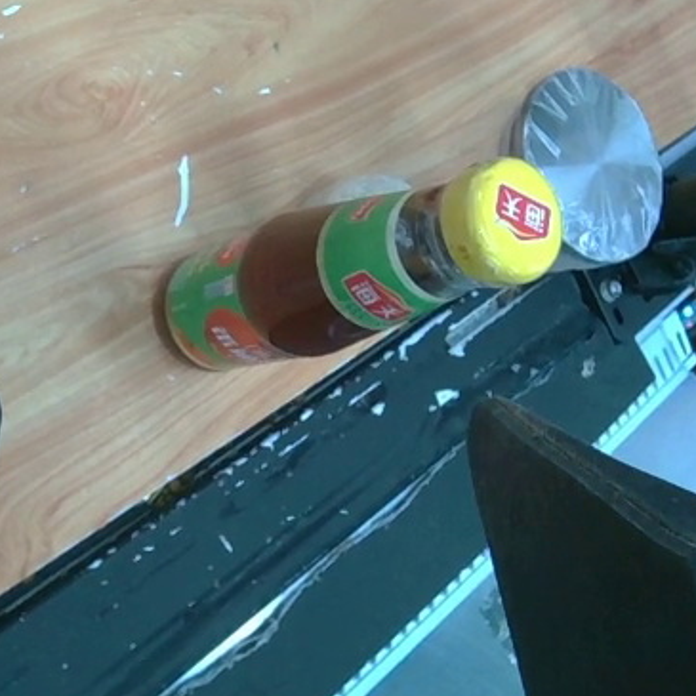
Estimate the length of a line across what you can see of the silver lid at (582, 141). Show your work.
True span ≈ 6.8 cm
Edges: (555, 72), (628, 259)
Apparent span = √((628 − 555)² + (259 − 72)²) = 201 px
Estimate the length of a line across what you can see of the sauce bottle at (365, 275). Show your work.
True span ≈ 4.1 cm
Edges: (346, 202), (380, 331)
Apparent span = √((380 − 346)² + (331 − 202)²) = 133 px
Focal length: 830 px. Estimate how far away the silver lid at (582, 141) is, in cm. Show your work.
Depth = focal length × true span / apparent span = 830 × 6.8 / 201 = 28.1 cm
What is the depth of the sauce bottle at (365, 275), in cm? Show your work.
Depth = focal length × true span / apparent span = 830 × 4.1 / 133 = 25.6 cm
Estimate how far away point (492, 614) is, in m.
0.425
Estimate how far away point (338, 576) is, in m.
0.386
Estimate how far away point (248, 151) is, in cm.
39.8
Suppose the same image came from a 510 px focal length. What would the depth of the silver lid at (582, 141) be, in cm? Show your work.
Depth = focal length × true span / apparent span = 510 × 6.8 / 201 = 17.3 cm
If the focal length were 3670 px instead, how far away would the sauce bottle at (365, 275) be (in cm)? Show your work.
Depth = focal length × true span / apparent span = 3670 × 4.1 / 133 = 113.1 cm
